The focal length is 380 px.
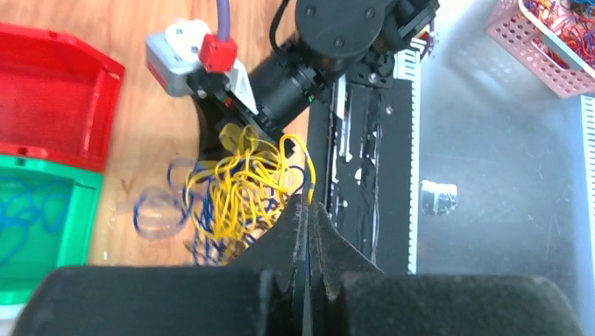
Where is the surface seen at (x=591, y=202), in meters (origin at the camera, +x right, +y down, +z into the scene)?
(0.499, 0.059, 0.621)

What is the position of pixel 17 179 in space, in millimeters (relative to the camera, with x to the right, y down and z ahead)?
(-286, 12, 392)

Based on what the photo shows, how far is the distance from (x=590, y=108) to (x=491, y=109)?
9.04 inches

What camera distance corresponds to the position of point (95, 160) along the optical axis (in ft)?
1.26

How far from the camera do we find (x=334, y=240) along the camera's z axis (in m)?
0.10

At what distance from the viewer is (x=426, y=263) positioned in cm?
51.3

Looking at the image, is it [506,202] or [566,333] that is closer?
[566,333]

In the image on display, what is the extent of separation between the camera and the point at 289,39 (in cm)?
31.2

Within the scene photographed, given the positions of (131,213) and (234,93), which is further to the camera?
(131,213)

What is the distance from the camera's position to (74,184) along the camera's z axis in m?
0.37

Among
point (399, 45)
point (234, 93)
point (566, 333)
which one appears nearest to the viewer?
point (566, 333)

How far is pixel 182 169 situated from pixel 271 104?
18.6 centimetres

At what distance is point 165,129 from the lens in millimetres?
446

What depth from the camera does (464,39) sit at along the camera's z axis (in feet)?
1.97

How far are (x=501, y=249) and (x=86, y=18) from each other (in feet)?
2.08

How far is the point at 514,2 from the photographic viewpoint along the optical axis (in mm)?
543

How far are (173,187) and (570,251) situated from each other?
0.61m

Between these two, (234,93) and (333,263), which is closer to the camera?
(333,263)

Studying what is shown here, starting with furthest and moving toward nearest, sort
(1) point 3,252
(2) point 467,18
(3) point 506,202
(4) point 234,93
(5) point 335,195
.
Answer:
(2) point 467,18
(3) point 506,202
(5) point 335,195
(1) point 3,252
(4) point 234,93

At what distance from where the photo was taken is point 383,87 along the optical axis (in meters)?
0.53

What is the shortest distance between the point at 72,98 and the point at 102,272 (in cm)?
45.9

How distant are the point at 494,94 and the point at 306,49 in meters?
0.47

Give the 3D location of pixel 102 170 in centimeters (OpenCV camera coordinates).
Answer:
(-20.0, 0.2, 39.1)
